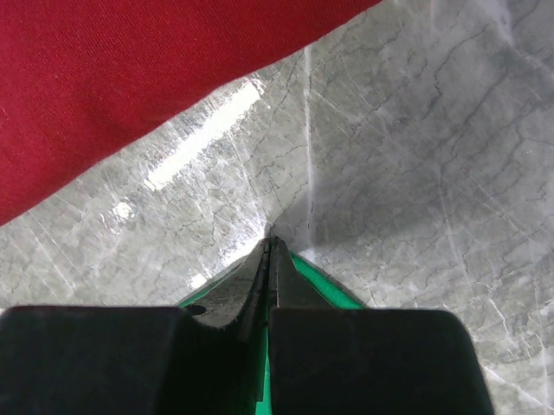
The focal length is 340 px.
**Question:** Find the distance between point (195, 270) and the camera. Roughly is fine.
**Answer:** Roughly 0.17m.

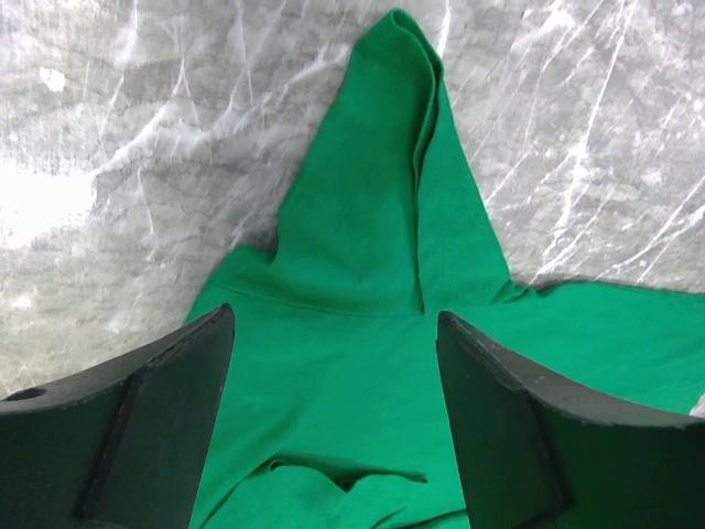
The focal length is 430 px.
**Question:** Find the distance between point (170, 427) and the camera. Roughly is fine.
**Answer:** Roughly 0.10m.

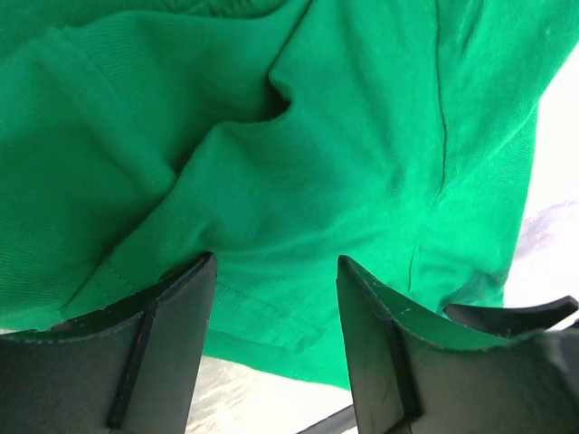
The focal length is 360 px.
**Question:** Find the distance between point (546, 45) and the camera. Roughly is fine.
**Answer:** Roughly 0.18m.

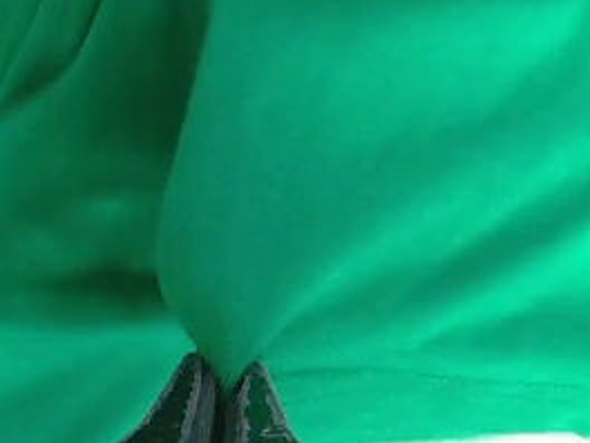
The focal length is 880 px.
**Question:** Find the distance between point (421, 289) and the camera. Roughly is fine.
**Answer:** Roughly 0.22m.

